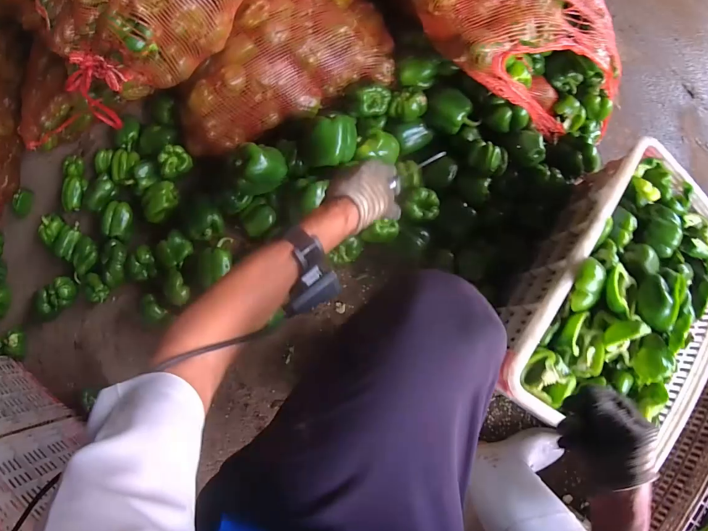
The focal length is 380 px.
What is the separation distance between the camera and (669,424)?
1.395ft

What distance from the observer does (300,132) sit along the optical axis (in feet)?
2.109

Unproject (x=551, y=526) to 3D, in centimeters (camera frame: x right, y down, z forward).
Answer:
(27.3, 37.1, 39.3)

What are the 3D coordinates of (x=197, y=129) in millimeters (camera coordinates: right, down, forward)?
(-306, -265, 654)

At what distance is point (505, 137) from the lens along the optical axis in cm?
64.5

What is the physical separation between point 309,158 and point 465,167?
288 millimetres

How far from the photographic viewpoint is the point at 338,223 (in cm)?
42.4

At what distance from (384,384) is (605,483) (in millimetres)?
235

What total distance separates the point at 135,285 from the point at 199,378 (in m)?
0.529

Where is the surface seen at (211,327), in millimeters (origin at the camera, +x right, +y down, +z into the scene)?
(-122, 49, 303)

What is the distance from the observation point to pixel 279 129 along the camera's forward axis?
67.9 centimetres

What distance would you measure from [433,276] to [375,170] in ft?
0.773

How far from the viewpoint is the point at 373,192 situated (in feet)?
1.472

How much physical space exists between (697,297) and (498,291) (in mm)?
401

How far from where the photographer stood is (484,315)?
0.815ft

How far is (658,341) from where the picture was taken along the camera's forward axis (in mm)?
431

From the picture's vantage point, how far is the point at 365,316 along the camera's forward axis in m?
0.267
